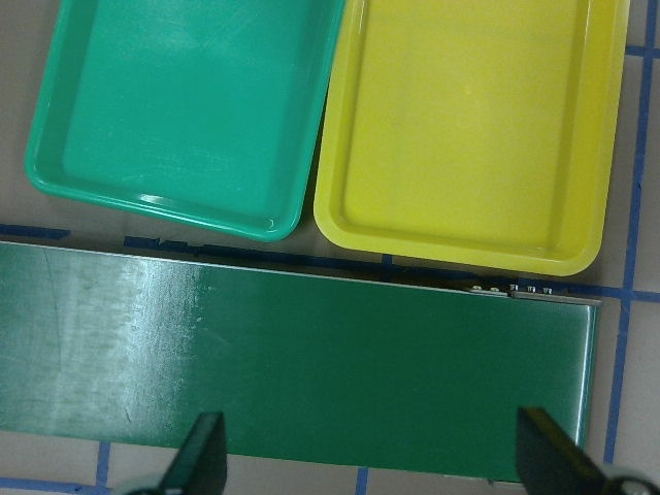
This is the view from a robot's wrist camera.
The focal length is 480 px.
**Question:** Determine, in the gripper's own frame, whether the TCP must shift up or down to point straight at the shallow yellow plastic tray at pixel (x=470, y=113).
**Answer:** Move the gripper up.

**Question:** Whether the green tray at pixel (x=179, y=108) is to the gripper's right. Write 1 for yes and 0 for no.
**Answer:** 0

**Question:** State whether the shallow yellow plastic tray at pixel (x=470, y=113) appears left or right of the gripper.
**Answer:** Right.

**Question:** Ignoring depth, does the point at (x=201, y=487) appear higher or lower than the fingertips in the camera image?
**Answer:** The point at (x=201, y=487) is lower in the camera image.

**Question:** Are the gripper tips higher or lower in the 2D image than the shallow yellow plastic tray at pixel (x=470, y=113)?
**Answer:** In the 2D image, the gripper tips appear lower than the shallow yellow plastic tray at pixel (x=470, y=113).

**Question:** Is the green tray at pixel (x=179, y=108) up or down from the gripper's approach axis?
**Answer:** Move up.

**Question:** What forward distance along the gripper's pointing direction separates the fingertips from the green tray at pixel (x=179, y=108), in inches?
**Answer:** About 12.0 in, forward only.

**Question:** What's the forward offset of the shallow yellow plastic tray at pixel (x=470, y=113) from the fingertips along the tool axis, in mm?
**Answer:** That'd be 314 mm.

